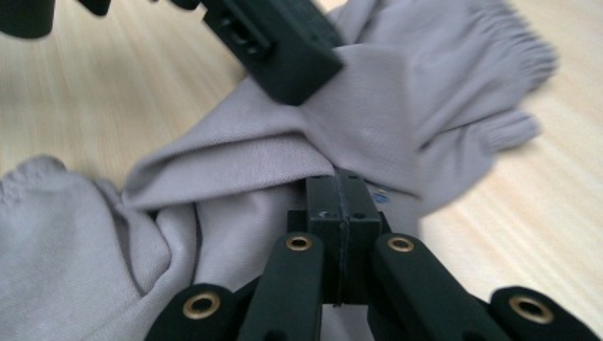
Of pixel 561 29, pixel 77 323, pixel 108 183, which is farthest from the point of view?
pixel 561 29

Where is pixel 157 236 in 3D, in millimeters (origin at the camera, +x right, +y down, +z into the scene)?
(-56, 26, 120)

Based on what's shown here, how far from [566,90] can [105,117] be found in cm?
27.9

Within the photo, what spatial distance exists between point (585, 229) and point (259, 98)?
157 millimetres

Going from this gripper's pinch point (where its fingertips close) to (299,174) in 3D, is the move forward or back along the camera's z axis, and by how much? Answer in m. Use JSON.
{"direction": "back", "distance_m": 0.018}

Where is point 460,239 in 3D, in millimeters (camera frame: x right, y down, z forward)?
(71, 31, 137)

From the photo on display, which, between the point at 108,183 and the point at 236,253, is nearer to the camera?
the point at 236,253

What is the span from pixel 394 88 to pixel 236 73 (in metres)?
0.13

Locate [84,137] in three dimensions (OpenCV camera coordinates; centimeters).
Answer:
(-11.8, -1.8, 16.8)

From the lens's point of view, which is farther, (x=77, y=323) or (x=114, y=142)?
(x=114, y=142)

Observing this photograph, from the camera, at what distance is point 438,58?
0.588ft

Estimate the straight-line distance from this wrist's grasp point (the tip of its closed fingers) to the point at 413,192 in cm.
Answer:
3.4

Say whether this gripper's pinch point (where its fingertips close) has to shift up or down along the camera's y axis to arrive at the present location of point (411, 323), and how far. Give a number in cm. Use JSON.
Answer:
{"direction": "down", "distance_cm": 1.9}

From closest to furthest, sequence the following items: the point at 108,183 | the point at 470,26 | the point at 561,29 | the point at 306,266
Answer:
the point at 306,266, the point at 108,183, the point at 470,26, the point at 561,29

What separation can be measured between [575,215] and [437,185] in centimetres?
6.4

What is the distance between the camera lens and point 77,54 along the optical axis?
20.7 centimetres

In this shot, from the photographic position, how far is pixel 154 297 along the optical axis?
9.8cm

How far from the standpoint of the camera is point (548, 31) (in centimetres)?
22.7

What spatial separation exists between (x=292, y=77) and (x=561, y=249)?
0.14 meters

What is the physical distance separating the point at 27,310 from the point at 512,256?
19.9 centimetres

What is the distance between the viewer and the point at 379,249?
6.7cm

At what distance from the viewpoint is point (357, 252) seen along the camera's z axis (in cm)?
7.6

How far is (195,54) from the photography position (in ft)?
0.68

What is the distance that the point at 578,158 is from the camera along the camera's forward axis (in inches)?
6.39

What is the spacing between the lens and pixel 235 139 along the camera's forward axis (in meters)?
0.09

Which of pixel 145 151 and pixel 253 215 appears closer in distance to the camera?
pixel 253 215

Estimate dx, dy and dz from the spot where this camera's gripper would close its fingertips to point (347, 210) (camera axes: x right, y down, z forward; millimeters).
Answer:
(3, 4, -35)
